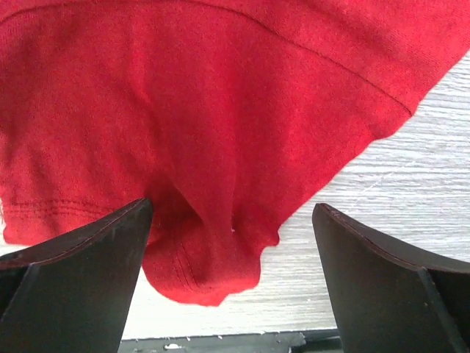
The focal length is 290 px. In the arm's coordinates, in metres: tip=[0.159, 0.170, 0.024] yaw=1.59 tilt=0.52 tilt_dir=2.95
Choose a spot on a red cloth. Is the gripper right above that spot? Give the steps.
Red cloth: pixel (219, 109)
Where the gripper would land: (230, 210)
Offset right in the image ≈ -0.005 m
Offset up in the image ≈ 0.050 m
Image right, in the arm's axes = (cos(yaw), sin(yaw)) = (cos(1.59), sin(1.59)) = (-0.019, 1.000)
Image up, in the arm's axes = (-sin(yaw), cos(yaw)) = (-1.000, -0.019)
Move = offset right · image right + offset up · image up = -0.005 · (-0.019, 1.000) + 0.050 · (-1.000, -0.019) = (-0.050, -0.006) m
Target = tip + move = (0.159, 0.170) + (-0.050, -0.006) = (0.109, 0.164) m
Distance to move = √((-0.050)² + (-0.006)²) = 0.050 m
Lined up (within 0.02 m)? 0.050 ≥ 0.02, so no
